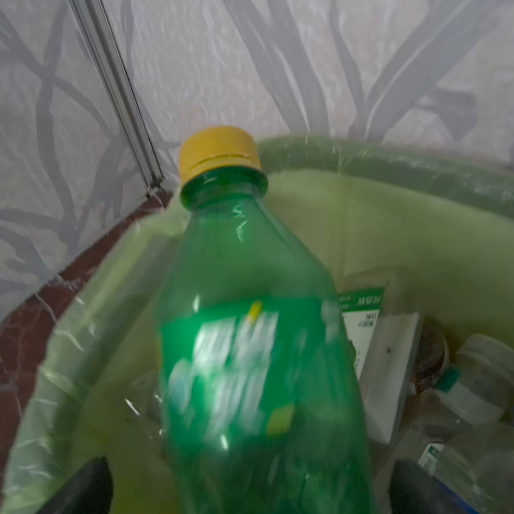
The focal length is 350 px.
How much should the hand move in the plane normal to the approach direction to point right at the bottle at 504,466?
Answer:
132 mm right; 73 mm down.
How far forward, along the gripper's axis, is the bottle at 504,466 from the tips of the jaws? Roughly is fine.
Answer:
About 55 mm.
